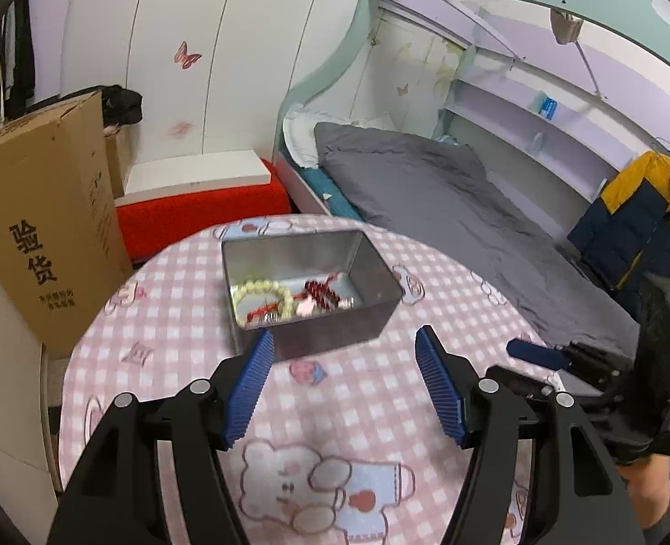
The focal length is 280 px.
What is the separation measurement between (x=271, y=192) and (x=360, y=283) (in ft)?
3.104

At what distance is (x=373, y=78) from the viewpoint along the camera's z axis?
1.280 metres

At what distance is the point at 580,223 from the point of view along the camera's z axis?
2.876 ft

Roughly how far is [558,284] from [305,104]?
1.399 metres

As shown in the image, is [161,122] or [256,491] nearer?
[256,491]

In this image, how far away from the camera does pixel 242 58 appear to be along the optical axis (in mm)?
932

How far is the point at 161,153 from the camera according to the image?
1.059 meters

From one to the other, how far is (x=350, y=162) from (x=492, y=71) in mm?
1289

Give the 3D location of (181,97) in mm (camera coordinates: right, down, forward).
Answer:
(-692, -764, 926)

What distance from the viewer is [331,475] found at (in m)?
0.172

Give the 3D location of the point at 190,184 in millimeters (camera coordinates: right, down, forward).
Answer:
(-578, -342, 969)

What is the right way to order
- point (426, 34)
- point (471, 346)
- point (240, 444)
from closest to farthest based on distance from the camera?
point (240, 444), point (471, 346), point (426, 34)

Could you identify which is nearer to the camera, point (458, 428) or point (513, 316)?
point (458, 428)

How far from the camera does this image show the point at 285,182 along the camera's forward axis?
50.78 inches

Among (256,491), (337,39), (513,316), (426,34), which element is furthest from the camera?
(426,34)

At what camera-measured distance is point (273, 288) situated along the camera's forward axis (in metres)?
0.282

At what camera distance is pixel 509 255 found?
0.854 meters

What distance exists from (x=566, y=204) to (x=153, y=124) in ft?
6.959

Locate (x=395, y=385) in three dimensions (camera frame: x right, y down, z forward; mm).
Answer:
(55, 105, 242)

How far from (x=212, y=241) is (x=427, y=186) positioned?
100.1cm

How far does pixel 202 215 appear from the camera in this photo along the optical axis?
103.3 centimetres

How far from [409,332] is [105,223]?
874 millimetres
